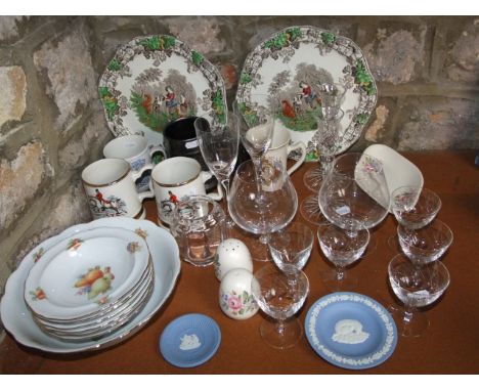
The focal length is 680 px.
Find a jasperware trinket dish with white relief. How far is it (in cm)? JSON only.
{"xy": [350, 331], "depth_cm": 90.6}
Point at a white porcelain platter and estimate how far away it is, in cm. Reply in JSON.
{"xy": [300, 79], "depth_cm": 113.9}
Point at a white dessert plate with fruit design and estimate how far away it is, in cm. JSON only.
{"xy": [86, 273], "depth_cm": 96.3}
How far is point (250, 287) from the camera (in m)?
0.923
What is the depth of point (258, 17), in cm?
110.8
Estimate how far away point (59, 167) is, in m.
1.061
